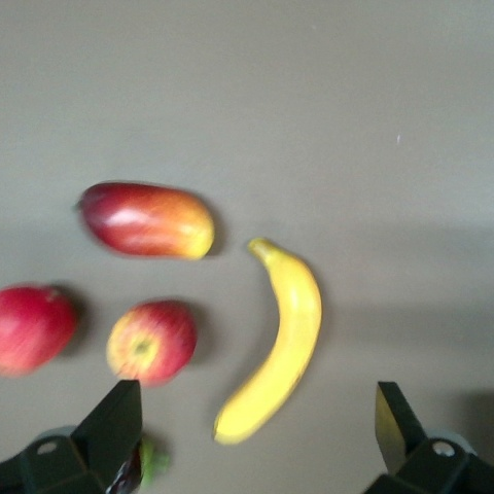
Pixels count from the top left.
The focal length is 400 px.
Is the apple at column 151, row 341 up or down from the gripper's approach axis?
down
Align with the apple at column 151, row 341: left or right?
left
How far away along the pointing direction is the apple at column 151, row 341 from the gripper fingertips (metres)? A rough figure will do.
0.16 m
